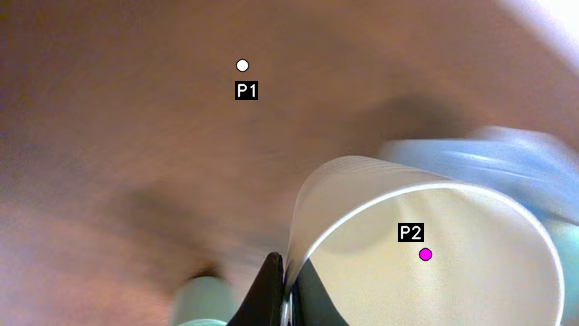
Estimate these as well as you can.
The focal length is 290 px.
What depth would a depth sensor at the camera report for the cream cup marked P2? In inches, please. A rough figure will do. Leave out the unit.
6
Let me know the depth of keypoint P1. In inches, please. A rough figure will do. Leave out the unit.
10
